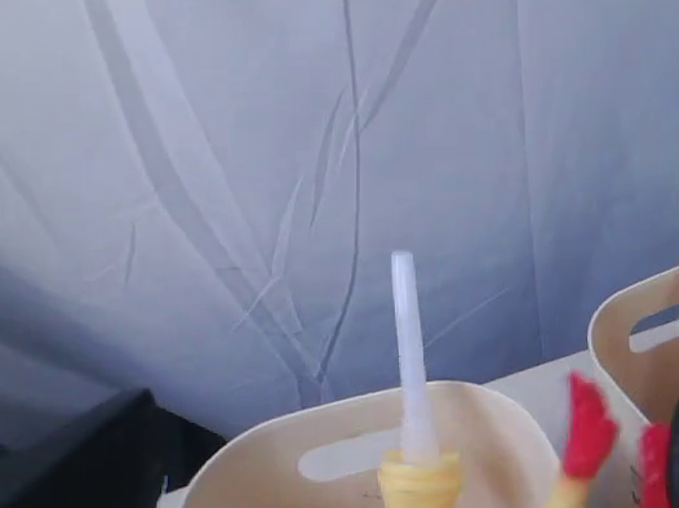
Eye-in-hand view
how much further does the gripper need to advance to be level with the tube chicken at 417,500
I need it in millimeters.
154 millimeters
